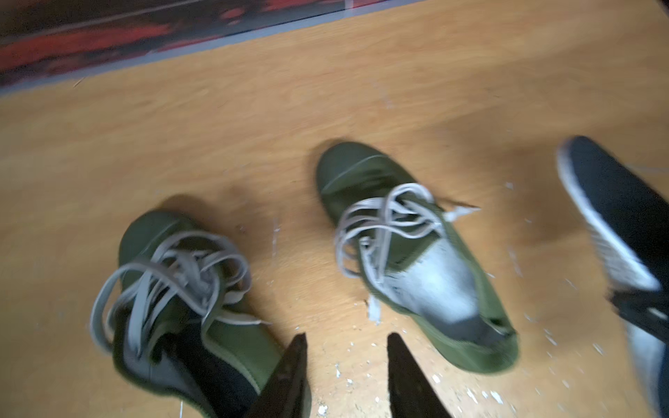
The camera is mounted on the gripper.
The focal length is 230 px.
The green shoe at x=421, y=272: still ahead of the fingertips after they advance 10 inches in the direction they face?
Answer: No.
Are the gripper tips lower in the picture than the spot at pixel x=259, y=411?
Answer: No.
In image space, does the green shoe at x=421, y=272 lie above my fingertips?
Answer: Yes.
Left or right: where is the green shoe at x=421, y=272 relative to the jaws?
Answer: Right.
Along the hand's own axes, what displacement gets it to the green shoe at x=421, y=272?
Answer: 3.4 inches to the right / 3.1 inches down / 5.1 inches forward.
